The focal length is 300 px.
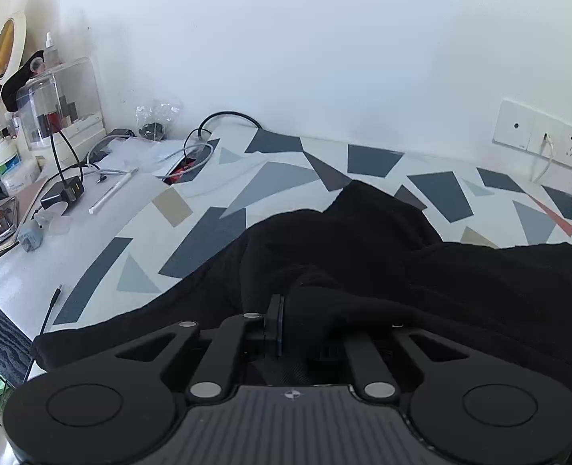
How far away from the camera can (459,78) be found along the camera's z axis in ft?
1.460

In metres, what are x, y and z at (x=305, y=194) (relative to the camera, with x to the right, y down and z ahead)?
(0.028, -0.056, 0.435)

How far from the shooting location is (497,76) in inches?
16.23

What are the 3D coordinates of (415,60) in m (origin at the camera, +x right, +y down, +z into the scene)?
(0.239, -0.319, 0.448)

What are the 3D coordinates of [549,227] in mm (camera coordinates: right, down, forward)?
(470, -9, 377)

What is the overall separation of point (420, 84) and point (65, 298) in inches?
25.73

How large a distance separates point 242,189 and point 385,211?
0.216 m

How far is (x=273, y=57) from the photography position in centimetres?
50.2

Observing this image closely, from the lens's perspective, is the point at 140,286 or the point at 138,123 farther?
the point at 138,123

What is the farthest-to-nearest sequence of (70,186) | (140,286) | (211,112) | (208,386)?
(211,112), (70,186), (140,286), (208,386)

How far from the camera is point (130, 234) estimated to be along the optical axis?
361mm

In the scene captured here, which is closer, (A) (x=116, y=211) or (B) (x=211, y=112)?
(A) (x=116, y=211)

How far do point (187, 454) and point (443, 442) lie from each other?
0.153 feet

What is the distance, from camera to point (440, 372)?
2.37 inches

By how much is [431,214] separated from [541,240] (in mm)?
214

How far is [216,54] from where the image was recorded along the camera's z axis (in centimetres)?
51.5

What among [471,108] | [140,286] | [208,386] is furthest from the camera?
[471,108]

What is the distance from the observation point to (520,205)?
42.7cm

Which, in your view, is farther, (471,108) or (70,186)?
(471,108)

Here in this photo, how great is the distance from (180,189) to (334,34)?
0.388 m

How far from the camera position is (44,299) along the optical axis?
0.256 metres

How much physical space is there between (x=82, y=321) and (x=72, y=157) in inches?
19.93

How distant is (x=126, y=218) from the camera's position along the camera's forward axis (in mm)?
381
